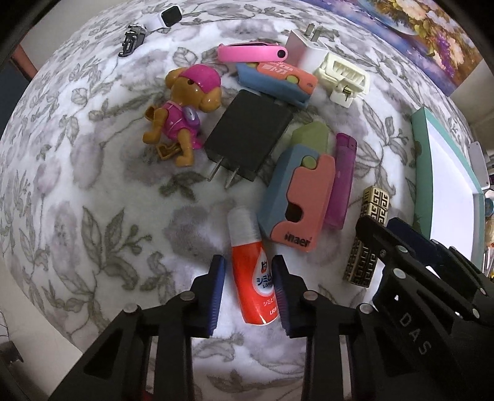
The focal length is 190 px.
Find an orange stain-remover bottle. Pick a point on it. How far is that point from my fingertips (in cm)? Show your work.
Where the fingertips would meet: pixel (245, 261), depth ≈ 13.1 cm
Orange stain-remover bottle: pixel (251, 271), depth ≈ 10.4 cm
Forward = object depth − fingertip depth = 10.4 − 13.1 = -2.7 cm
Right of the fingertips ≈ 0.3 cm
Down from the fingertips ≈ -0.1 cm
Total distance = √(forward² + right² + down²) = √((-2.7)² + 0.3² + (-0.1)²) = 2.7 cm
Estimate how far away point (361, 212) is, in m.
0.136
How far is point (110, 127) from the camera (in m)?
0.129
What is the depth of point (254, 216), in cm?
12.0
